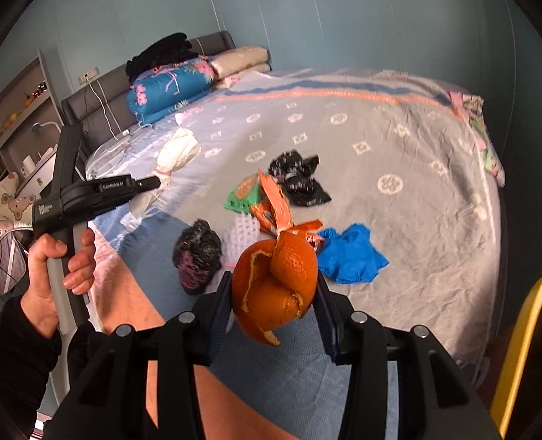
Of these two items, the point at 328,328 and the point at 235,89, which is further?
the point at 235,89

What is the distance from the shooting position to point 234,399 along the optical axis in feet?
0.472

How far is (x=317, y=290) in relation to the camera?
10.1 cm

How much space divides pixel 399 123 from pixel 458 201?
25.9cm

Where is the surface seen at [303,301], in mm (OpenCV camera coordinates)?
(15, 38, 95)

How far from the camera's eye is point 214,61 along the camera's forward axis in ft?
4.391

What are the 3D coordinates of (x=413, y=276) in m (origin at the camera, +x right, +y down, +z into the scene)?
(0.155, 0.061, 0.193)

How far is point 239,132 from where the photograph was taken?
1.948 feet

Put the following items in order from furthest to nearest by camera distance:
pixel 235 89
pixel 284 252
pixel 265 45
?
pixel 265 45 → pixel 235 89 → pixel 284 252

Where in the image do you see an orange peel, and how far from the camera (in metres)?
[275, 279], 0.099 metres

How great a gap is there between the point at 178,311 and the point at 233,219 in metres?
0.162

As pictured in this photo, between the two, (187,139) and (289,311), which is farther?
(187,139)

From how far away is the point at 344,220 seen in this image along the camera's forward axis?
283 mm

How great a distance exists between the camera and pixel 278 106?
0.659 m

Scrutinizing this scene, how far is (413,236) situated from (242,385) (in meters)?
0.252

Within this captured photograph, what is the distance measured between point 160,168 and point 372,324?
0.977 feet

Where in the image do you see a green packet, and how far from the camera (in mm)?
(242, 200), 329 mm

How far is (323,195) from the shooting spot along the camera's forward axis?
31.7 centimetres

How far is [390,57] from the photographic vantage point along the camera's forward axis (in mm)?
1022
